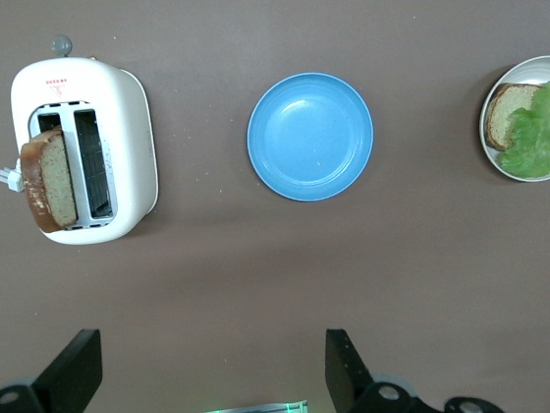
<question>Where's the toaster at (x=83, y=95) relative to the claw, left or right?
A: left
B: right</question>
<answer>A: left</answer>
<question>is the gripper right of the bread slice at (x=49, y=191)
A: Yes
B: No</question>
<answer>A: Yes</answer>
<question>Up or down, in the image from the gripper's camera, to point the fingers at the bread slice at (x=49, y=191)?
A: down
B: up</question>
<answer>B: up</answer>
